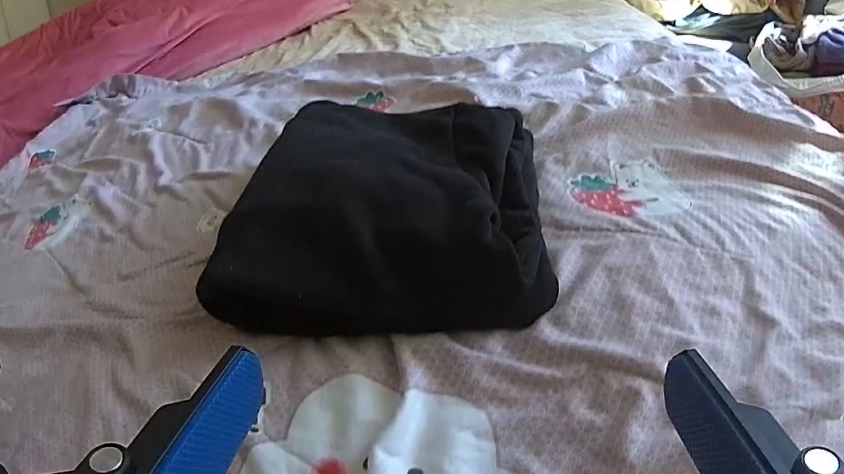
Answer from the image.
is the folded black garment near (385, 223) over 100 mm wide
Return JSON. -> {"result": true}
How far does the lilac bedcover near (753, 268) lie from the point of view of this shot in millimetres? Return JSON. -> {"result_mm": 287}
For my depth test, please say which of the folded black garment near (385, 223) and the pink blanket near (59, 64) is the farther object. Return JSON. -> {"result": "pink blanket"}
